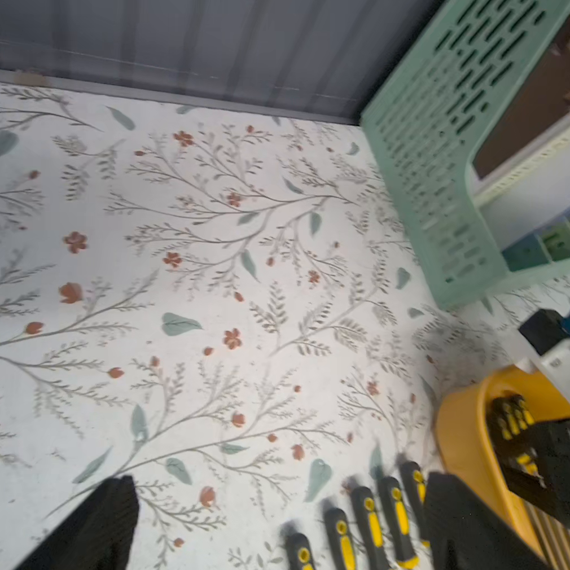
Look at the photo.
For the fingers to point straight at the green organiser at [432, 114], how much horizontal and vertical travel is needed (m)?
0.166 right / 0.053 up
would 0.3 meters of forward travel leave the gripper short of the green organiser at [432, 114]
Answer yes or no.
yes
